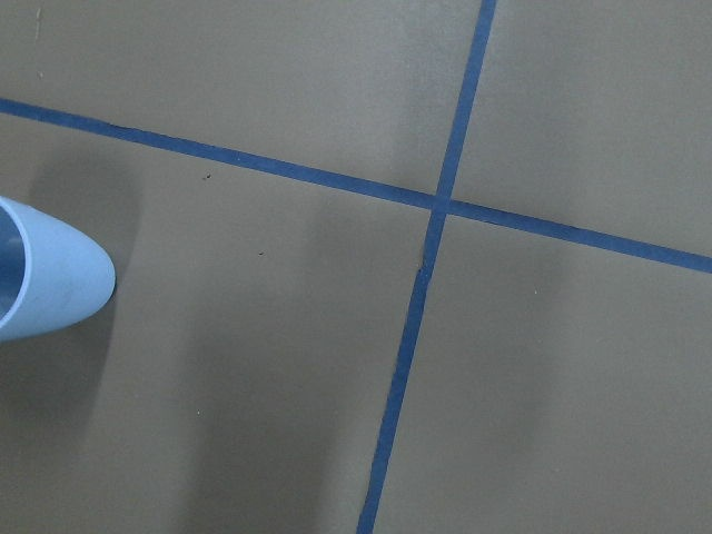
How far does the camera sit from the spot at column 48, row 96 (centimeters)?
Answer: 36.3 centimeters
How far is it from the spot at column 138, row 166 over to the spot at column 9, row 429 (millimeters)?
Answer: 197 millimeters
